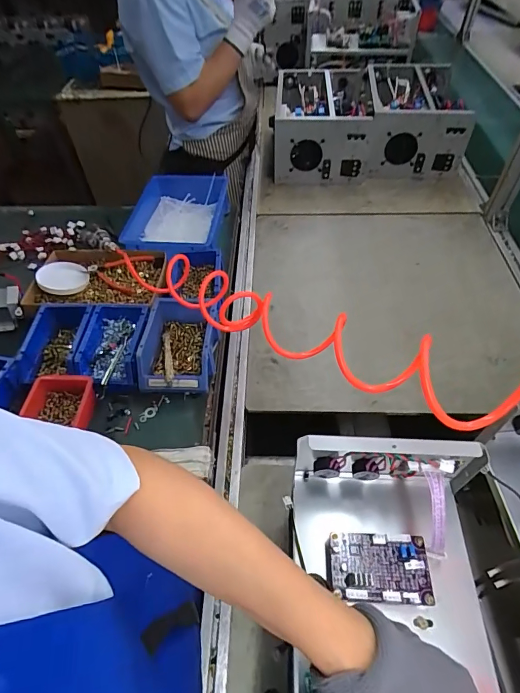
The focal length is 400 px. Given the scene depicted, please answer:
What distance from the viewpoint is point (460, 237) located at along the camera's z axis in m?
0.982

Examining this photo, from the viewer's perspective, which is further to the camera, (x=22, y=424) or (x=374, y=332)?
(x=374, y=332)

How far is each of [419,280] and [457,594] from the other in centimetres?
66.6

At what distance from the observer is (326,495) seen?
1.599 feet

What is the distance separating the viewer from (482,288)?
884mm

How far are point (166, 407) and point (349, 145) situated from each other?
0.849 m

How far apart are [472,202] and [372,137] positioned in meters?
0.321

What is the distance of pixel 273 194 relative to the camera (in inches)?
43.61

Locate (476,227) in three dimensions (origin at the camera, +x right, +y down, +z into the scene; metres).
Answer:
(0.550, -0.302, 1.013)

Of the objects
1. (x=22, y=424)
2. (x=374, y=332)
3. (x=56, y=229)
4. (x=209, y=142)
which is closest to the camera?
(x=22, y=424)

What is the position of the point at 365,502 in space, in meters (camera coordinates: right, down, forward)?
(0.129, 0.192, 0.488)

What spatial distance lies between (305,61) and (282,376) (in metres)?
1.191

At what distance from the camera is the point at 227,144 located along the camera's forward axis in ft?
3.700

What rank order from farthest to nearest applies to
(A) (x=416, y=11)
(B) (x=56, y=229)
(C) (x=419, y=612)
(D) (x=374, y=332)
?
1. (A) (x=416, y=11)
2. (B) (x=56, y=229)
3. (D) (x=374, y=332)
4. (C) (x=419, y=612)

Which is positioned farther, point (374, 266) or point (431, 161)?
point (431, 161)

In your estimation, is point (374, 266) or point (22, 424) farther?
point (374, 266)

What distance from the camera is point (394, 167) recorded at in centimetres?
113.4

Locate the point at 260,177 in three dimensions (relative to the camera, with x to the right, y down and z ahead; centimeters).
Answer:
(0.2, -51.0, 119.7)

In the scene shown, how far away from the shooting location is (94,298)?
31.77 inches

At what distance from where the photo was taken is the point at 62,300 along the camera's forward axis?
2.645 ft

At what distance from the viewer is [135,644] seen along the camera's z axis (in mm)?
311

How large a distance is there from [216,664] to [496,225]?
3.562 feet

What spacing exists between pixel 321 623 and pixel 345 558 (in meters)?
0.159
